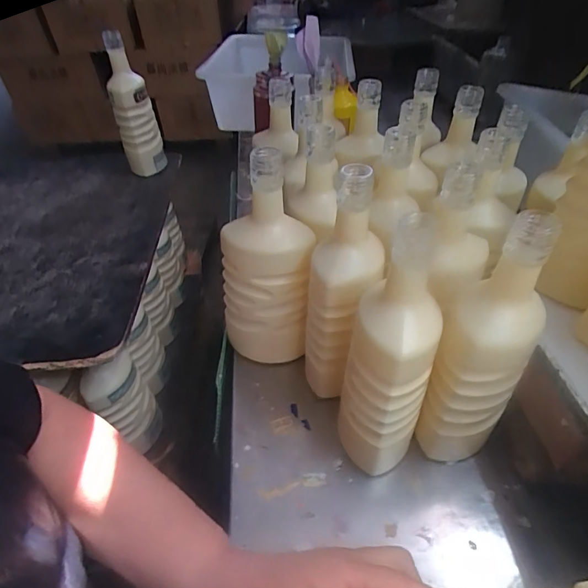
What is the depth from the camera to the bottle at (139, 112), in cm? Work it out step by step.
Edges: (109, 30), (152, 175)
Physical size parallel to the image plane ≈ 26.3 cm
Size in the image = √((152 - 109)² + (175 - 30)²) = 151 px
Focal length ≈ 420 px
Distance = focal length × physical size / size in the image = 420 × 26.3 / 151 = 73.2 cm
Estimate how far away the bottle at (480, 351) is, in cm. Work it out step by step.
Edges: (548, 212), (430, 460)
Physical size parallel to the image plane ≈ 24.1 cm
Size in the image = √((548 - 430)² + (460 - 212)²) = 275 px
Distance = focal length × physical size / size in the image = 420 × 24.1 / 275 = 36.8 cm
